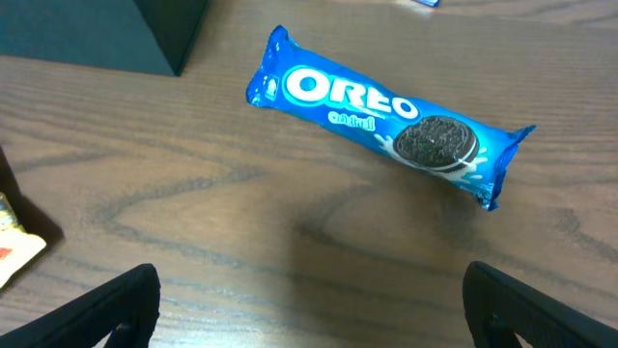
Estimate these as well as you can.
**Determine the lateral and vertical displacement of the end effector required to align it with the blue Oreo pack at pixel (440, 143) in the gripper's frame.
[A] 7.9 cm right, 1.0 cm up [B] 7.9 cm left, 1.0 cm up**
A

**What is the remaining forward travel for the fingers to reach the blue Oreo pack at pixel (440, 143)?
[A] 16.3 cm [B] 6.8 cm [C] 10.5 cm [D] 4.4 cm**
C

